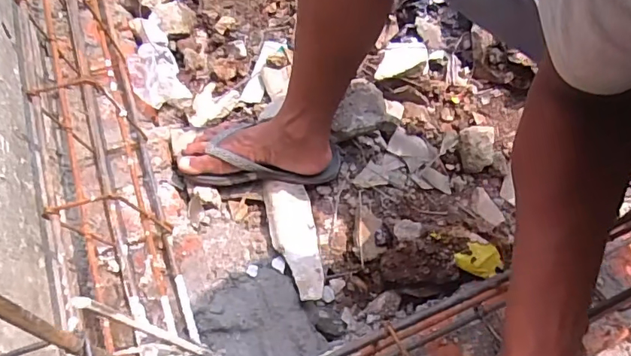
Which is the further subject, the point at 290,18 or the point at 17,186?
the point at 290,18

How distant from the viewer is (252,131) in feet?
2.498

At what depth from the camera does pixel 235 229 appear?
81.2 cm

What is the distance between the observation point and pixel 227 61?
0.914 m

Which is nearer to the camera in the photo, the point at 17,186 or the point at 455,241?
the point at 17,186

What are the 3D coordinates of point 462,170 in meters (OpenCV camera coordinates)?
(0.258, -0.013, 0.866)

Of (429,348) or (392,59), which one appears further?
(392,59)

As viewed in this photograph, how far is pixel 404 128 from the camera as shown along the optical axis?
86.5 centimetres

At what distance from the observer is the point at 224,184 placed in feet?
2.674

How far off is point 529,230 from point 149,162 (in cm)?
61.7

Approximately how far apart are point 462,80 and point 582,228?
1.834 ft

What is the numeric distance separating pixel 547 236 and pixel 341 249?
439mm

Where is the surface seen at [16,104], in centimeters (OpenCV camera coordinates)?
(-43.3, -10.7, 72.3)

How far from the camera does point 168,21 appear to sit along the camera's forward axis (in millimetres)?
982

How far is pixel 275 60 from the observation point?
35.06 inches

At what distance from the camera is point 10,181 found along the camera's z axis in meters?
0.618

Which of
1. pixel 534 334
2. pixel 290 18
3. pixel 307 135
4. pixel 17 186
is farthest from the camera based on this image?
pixel 290 18

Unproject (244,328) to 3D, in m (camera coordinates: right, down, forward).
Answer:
(-0.101, 0.213, 0.706)

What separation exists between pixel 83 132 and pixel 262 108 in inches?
12.22

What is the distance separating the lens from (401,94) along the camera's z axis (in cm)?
86.9

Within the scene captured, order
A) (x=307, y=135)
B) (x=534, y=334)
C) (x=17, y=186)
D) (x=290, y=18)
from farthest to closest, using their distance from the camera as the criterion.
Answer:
(x=290, y=18) → (x=307, y=135) → (x=17, y=186) → (x=534, y=334)

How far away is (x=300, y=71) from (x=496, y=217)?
1.399 ft

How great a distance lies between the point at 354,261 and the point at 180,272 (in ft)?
0.893
